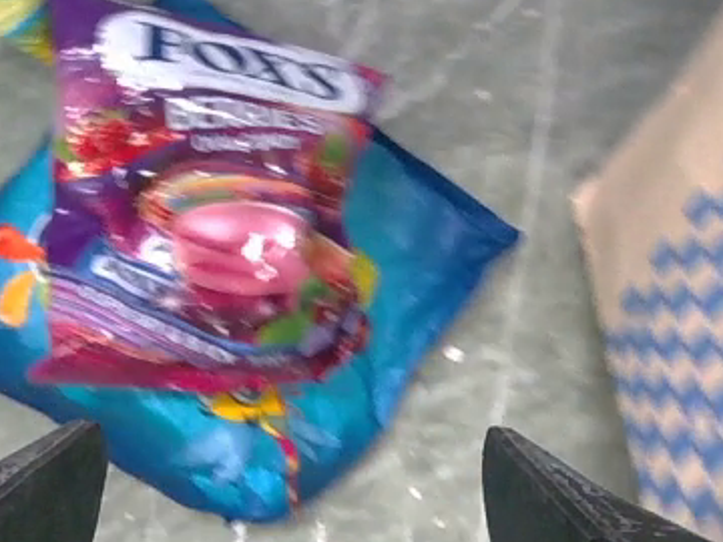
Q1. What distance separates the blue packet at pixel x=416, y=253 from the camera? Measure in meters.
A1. ~0.355 m

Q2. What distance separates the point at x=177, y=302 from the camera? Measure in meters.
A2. ~0.265 m

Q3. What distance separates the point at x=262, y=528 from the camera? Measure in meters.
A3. ~0.335 m

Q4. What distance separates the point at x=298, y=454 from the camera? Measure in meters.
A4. ~0.305 m

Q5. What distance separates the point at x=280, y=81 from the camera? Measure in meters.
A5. ~0.290 m

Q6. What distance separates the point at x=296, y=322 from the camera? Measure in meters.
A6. ~0.269 m

